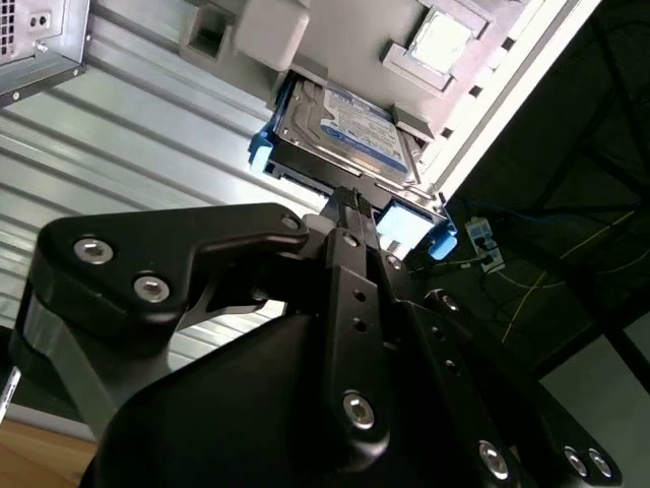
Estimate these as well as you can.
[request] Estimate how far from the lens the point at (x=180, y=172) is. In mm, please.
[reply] About 378 millimeters
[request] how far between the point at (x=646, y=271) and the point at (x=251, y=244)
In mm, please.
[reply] About 1807 millimeters
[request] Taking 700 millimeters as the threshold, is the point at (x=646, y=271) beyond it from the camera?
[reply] Yes
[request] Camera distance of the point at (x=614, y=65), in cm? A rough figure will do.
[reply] About 101 centimeters
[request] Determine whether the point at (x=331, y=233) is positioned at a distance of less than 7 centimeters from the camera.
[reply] No
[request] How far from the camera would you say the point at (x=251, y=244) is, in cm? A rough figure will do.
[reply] About 10 centimeters
